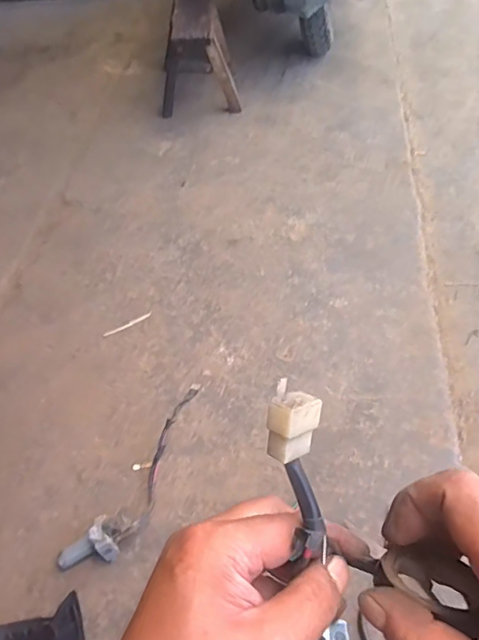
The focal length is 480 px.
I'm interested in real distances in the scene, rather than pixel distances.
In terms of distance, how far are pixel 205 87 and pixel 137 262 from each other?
71.4 cm

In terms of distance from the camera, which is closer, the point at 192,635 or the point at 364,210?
the point at 192,635

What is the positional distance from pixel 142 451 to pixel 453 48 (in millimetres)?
1788

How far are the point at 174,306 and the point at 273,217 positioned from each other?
35.4cm

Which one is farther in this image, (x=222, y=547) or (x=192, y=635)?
(x=222, y=547)

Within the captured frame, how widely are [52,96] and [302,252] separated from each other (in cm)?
117.9

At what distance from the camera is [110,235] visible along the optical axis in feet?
3.89

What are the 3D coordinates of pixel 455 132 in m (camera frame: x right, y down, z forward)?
(0.642, -0.558, 1.449)

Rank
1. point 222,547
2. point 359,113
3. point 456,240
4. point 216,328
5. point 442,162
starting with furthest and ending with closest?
point 359,113 > point 442,162 > point 456,240 > point 216,328 > point 222,547

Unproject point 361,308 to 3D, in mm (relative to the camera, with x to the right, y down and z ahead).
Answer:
(253, -23, 1010)

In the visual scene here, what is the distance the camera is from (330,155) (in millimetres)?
1359

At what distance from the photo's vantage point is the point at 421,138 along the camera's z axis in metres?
1.44

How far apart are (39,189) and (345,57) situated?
46.80 inches

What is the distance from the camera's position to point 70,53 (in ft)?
6.46

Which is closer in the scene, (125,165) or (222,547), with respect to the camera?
(222,547)

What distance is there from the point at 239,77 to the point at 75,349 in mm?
1194

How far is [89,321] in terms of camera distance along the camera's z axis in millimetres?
1020

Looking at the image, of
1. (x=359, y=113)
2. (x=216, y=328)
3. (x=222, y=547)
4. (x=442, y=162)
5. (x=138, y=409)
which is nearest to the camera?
(x=222, y=547)

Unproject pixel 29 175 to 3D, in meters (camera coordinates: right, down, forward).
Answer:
(-0.607, -0.419, 1.399)

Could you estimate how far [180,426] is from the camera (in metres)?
0.86

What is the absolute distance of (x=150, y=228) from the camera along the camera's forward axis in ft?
3.93

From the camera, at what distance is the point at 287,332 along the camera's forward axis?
0.99m

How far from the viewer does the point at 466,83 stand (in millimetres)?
1622
